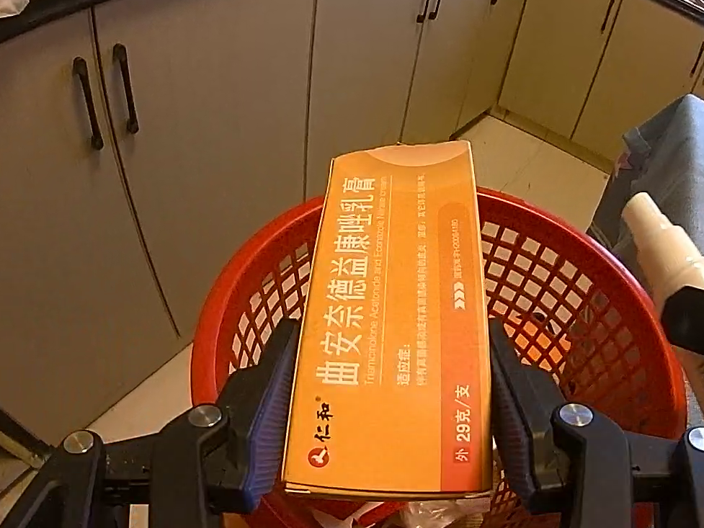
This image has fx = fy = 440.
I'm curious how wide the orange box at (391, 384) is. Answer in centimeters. 4.5 cm
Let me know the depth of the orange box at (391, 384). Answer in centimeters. 9.4 cm
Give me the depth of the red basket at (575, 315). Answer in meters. 0.222 m
